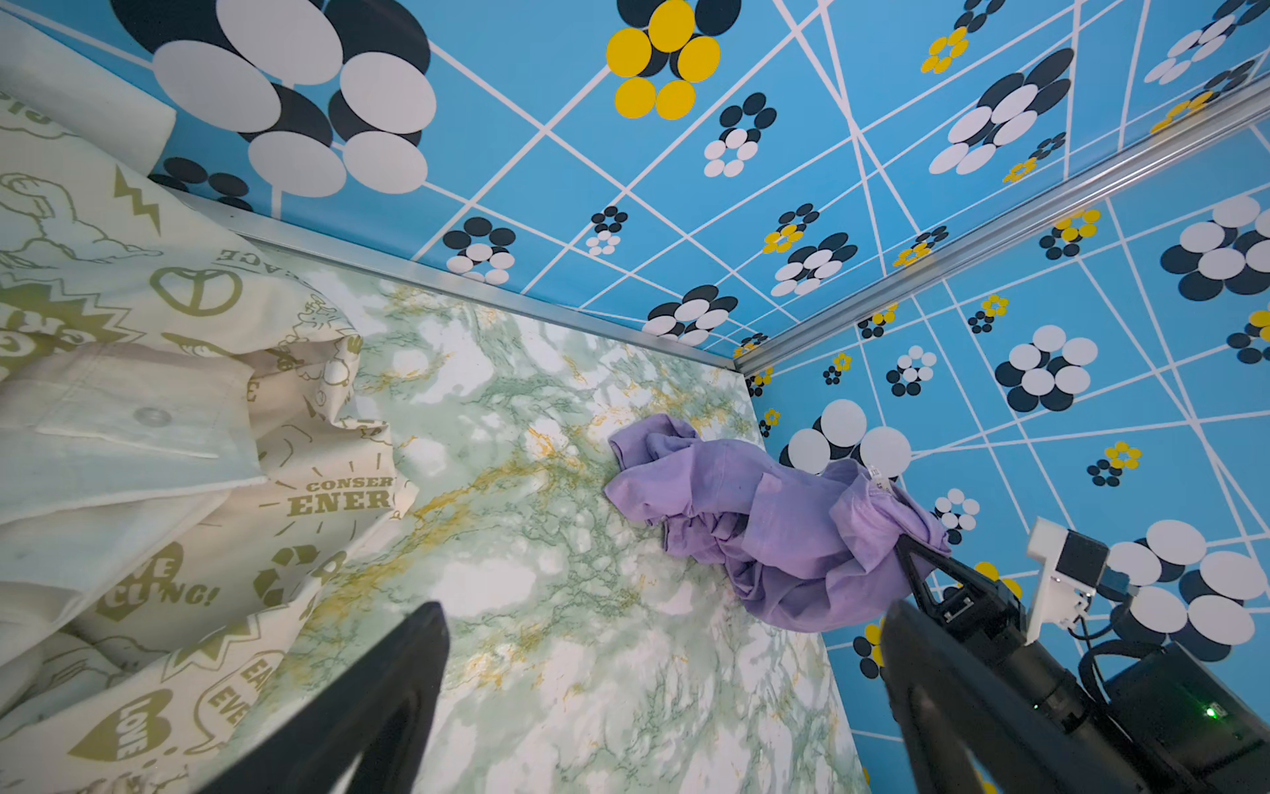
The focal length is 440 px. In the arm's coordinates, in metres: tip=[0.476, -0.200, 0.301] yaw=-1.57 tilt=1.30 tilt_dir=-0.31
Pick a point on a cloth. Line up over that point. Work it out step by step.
Cloth: pixel (800, 533)
Where the gripper would land: (269, 715)
Gap right in the image ≈ 0.352 m
Gap up in the image ≈ 0.145 m
Image right, in the arm's axes = (cos(yaw), sin(yaw)) = (cos(-1.57), sin(-1.57)) = (0.001, -1.000)
Image up, in the arm's axes = (-sin(yaw), cos(yaw)) = (1.000, 0.001)
Move = gap right * image right + gap up * image up = 0.352 * (0.001, -1.000) + 0.145 * (1.000, 0.001) = (0.145, -0.352) m
Target = tip + move = (0.476, -0.200) + (0.145, -0.352) = (0.621, -0.552) m
Length of the move = sqrt(0.145^2 + (-0.352)^2) = 0.381 m
Lined up to begin with (within 0.02 m)? 0.381 >= 0.02, so no
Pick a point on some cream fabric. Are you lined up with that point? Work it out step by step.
Cream fabric: pixel (182, 517)
Where the gripper would land: (269, 715)
Gap right in the image ≈ -0.077 m
Gap up in the image ≈ 0.060 m
Image right, in the arm's axes = (cos(yaw), sin(yaw)) = (cos(-1.57), sin(-1.57)) = (0.001, -1.000)
Image up, in the arm's axes = (-sin(yaw), cos(yaw)) = (1.000, 0.001)
Move = gap right * image right + gap up * image up = -0.077 * (0.001, -1.000) + 0.060 * (1.000, 0.001) = (0.060, 0.077) m
Target = tip + move = (0.476, -0.200) + (0.060, 0.077) = (0.536, -0.123) m
Length of the move = sqrt(0.060^2 + 0.077^2) = 0.098 m
Lined up (within 0.02 m)? 0.098 >= 0.02, so no
